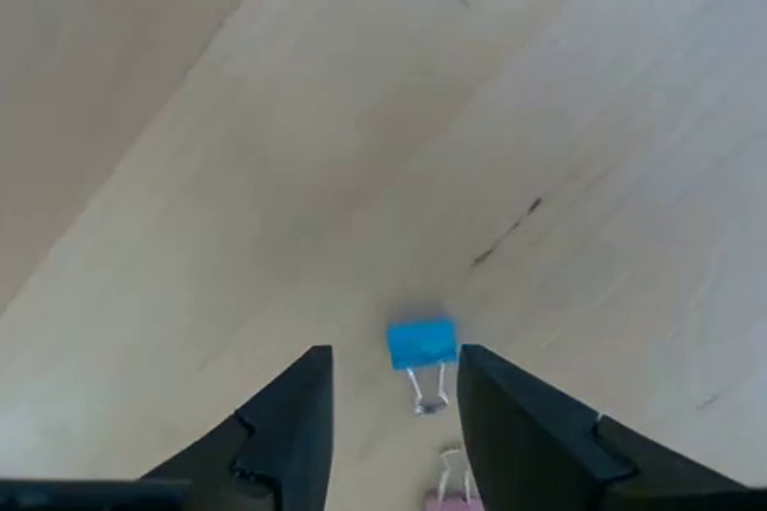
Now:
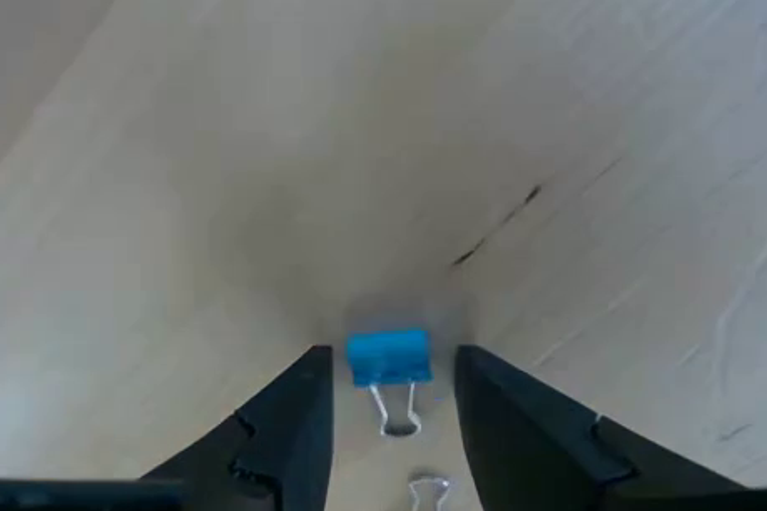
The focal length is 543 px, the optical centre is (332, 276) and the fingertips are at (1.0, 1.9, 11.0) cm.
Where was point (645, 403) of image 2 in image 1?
[632, 377]
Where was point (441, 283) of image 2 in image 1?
[463, 280]
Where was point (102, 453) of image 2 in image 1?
[165, 440]
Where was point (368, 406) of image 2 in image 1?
[405, 387]
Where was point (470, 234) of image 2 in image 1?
[483, 240]
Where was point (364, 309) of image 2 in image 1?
[398, 304]
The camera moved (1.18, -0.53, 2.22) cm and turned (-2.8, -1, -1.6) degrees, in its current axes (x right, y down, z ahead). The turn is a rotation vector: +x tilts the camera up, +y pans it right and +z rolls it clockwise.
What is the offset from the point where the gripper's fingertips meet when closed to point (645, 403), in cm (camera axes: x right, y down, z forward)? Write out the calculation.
In image 1: (632, 377)
Lens distortion: small
With the camera's turn undone = (632, 377) rotated by (2.8, 1, 1.6) degrees = (639, 359)
Disparity in y = 359 - 403 = -44 px
Pixels from centre = 359 - 276 = 83 px
Depth = (focal length * move down - pixels from centre * move ahead) / disparity = (543 * (-0.53) - 83 * 2.22) / (-44) = (-287.79 - 184.26) / (-44) = -472.05 / (-44) = 10.7 cm
Right of the camera = (x - centre x) * depth / focal length = (645 - 332) * 10.7 / 543 = 6.2 cm
Down from the camera = (y - centre y) * depth / focal length = (403 - 276) * 10.7 / 543 = 2.5 cm
From the fingertips = (right, down, depth) - fingertips = (6.2, 2.5, 10.7) - (1.0, 1.9, 11.0) = (5.2, 0.6, -0.3) cm
Would closing now pinch that exact spot? no
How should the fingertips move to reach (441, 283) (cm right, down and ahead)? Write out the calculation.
In image 1: (463, 280)
Lens distortion: small
With the camera's turn undone = (463, 280) rotated by (2.8, 1, 1.6) degrees = (473, 257)
Disparity in x = 473 - 441 = 32 px
Pixels from centre = 473 - 332 = 141 px
Depth = (focal length * move right - pixels from centre * move ahead) / disparity = (543 * 1.18 - 141 * 2.22) / 32 = (640.74 - 313.02) / 32 = 327.72 / 32 = 10.2 cm
Right of the camera = (x - centre x) * depth / focal length = (441 - 332) * 10.2 / 543 = 2.0 cm
Down from the camera = (y - centre y) * depth / focal length = (283 - 276) * 10.2 / 543 = 0.1 cm
From the fingertips = (right, down, depth) - fingertips = (2.0, 0.1, 10.2) - (1.0, 1.9, 11.0) = (1.0, -1.8, -0.8) cm
Would closing now pinch that exact spot? no
